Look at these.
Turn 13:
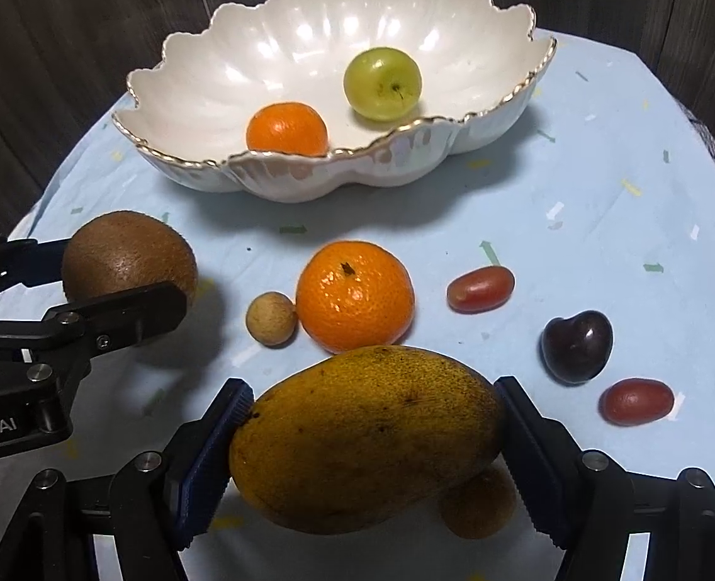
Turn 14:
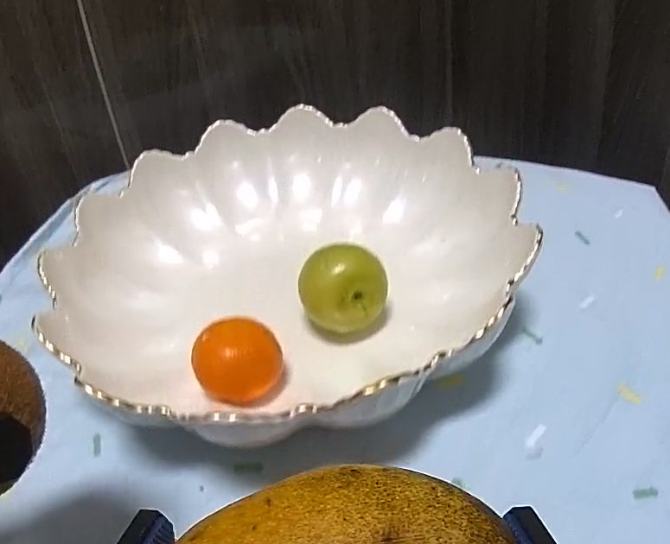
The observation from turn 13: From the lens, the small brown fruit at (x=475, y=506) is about 103mm away.
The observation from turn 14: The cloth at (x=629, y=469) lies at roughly 213mm from the camera.
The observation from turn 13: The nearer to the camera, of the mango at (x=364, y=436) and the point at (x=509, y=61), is the mango at (x=364, y=436).
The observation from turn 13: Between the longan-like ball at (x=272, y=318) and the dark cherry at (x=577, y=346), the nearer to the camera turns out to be the dark cherry.
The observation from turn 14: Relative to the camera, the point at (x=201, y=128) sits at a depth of 606mm.
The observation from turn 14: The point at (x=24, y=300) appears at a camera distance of 360mm.
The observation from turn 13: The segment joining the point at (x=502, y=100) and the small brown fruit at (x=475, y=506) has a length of 156mm.
